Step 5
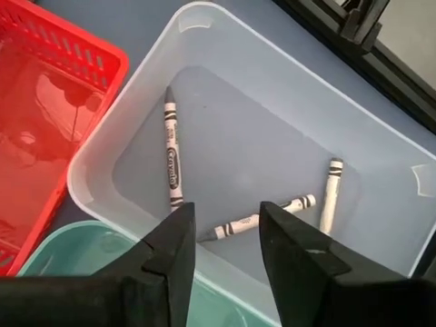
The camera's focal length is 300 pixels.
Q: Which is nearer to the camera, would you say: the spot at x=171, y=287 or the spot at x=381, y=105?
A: The spot at x=171, y=287.
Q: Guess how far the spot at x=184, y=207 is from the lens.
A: 9.2 centimeters.
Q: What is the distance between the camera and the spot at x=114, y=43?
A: 20.6 centimeters.
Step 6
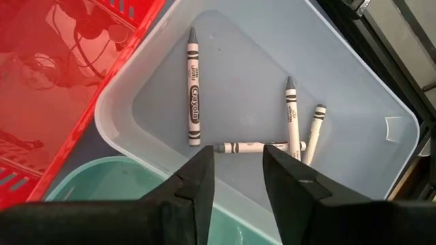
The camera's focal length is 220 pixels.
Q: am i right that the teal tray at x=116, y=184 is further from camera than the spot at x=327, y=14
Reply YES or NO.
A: NO.
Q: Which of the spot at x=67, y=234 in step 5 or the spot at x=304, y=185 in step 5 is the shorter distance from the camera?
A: The spot at x=67, y=234 in step 5.
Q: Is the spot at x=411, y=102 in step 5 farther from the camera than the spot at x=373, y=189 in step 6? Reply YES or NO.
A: YES.
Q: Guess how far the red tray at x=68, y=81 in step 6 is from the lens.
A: 14.9 centimeters.
